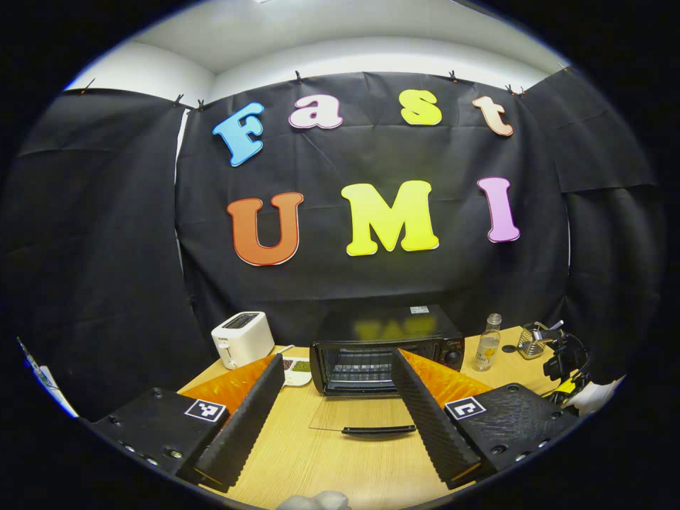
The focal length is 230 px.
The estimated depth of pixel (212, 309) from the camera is 813 mm.
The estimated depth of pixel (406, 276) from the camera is 770 mm.
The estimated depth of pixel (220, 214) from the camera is 794 mm.
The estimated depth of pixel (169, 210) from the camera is 679 mm.
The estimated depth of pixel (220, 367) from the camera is 557 mm.
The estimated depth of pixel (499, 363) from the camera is 451 mm.
